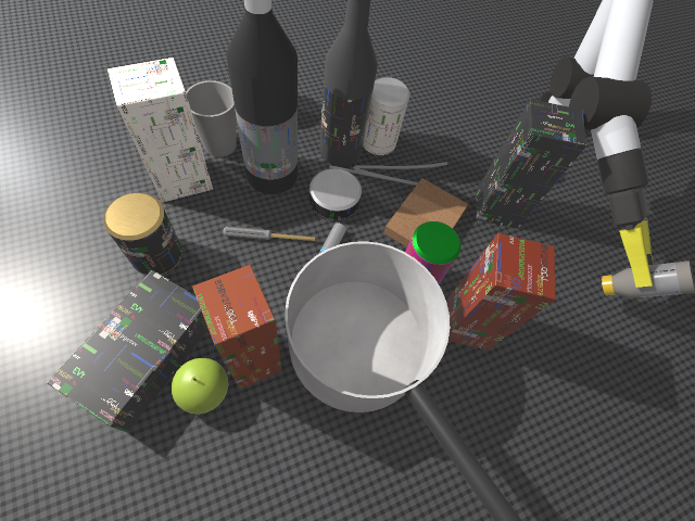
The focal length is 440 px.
Question: From the camera's point of view, which is nearer: pixel (315, 208) or the box at (241, 325)?
Answer: the box at (241, 325)

Question: In terms of depth, which comes first from the camera: the can at (335, 193) or pixel (553, 148)?
Answer: pixel (553, 148)

Question: Measure the straight-line distance from pixel (553, 148) to pixel (483, 321). [mm]
Answer: 251 millimetres

Question: So how far away from us is the cup at (217, 126) in this picture? [mm]
Answer: 685 millimetres

Question: From the camera's point of view, how much farther is pixel (399, 339) than pixel (504, 518)? [mm]
Answer: 217 millimetres

Question: What's the spatial distance between the cup at (217, 126) and the box at (241, 325)? [mm]
Answer: 397 millimetres

Question: What is the distance between the camera and pixel (483, 321)? [mm]
Answer: 557 millimetres

